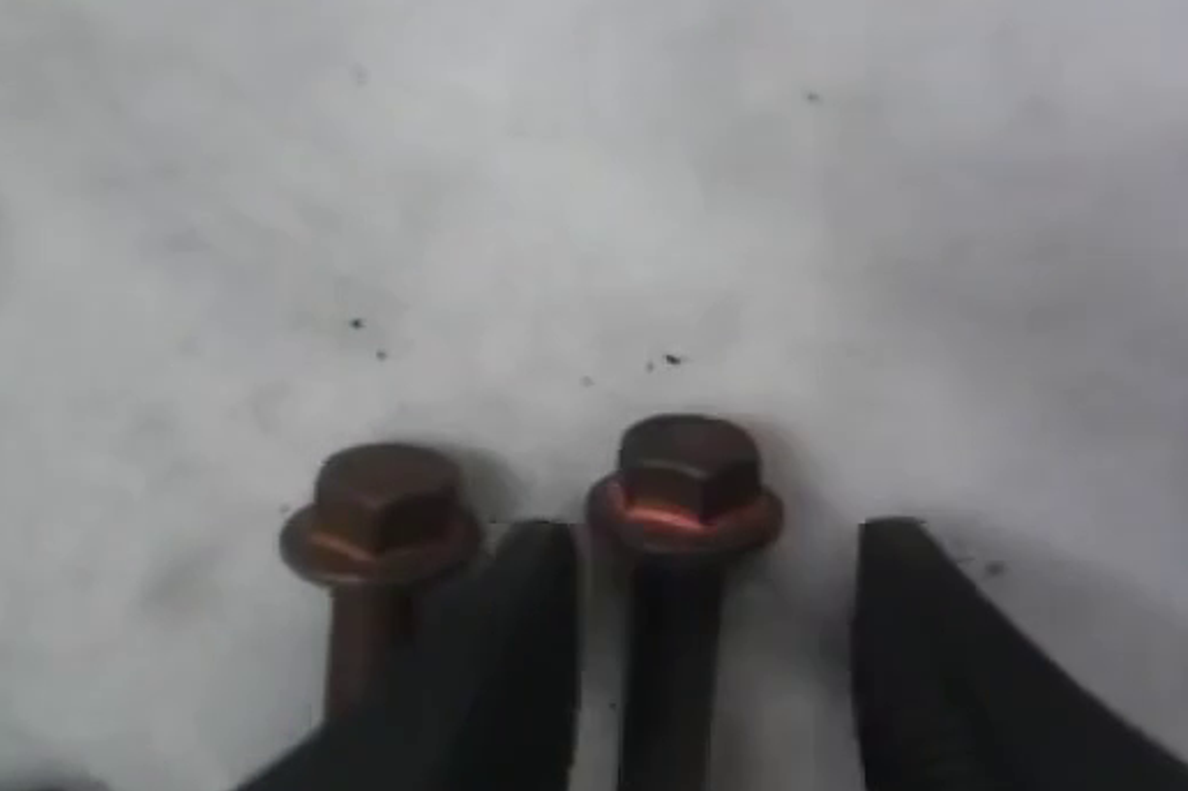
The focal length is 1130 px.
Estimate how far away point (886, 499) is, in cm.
12.9
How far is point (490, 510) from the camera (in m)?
0.13
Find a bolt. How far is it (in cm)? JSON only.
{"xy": [386, 529], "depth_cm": 11.9}
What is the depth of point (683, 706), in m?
0.12
